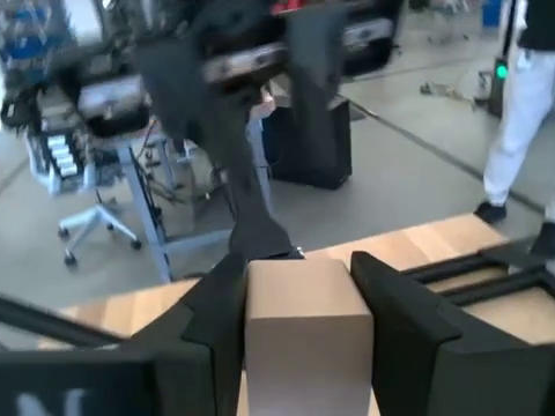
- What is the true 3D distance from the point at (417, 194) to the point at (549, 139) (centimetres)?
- 117.0 centimetres
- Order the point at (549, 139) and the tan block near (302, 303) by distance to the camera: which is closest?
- the tan block near (302, 303)
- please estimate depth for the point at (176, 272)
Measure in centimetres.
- 175.0 centimetres
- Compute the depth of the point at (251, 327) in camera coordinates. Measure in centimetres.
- 8.2 centimetres
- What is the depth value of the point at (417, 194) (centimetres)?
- 212.1 centimetres
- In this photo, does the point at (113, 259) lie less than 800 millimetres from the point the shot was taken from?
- no
